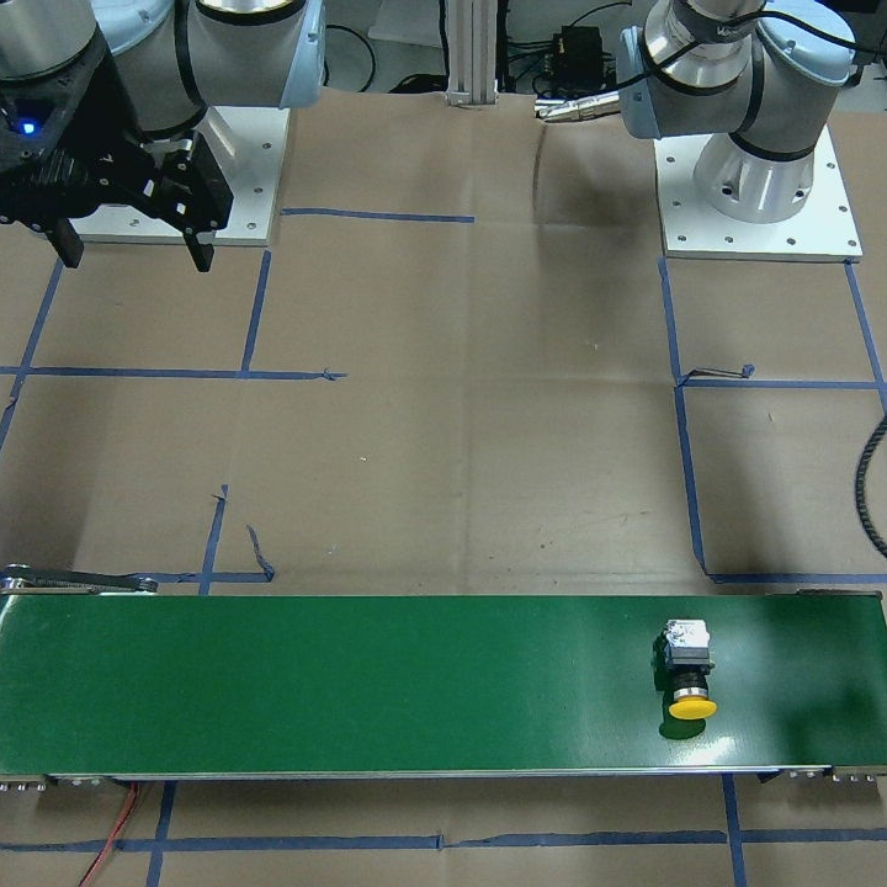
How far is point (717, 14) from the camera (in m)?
0.81
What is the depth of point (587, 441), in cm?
94.1
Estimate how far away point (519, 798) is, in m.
0.75
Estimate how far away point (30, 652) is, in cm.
72.8
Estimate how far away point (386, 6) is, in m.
2.36
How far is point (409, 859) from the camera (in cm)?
72.5
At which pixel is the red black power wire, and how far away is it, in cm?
(123, 821), 72.6 cm
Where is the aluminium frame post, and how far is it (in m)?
(472, 25), 1.089 m
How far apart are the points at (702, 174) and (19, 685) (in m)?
0.94
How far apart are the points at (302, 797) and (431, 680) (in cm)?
15.3
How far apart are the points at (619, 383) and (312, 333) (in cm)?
35.9
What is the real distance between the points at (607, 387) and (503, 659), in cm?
36.2
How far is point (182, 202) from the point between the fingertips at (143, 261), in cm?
6.6
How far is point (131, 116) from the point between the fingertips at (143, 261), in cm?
13.1
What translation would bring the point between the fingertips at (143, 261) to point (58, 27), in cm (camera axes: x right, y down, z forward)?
3.7, -7.9, -17.6
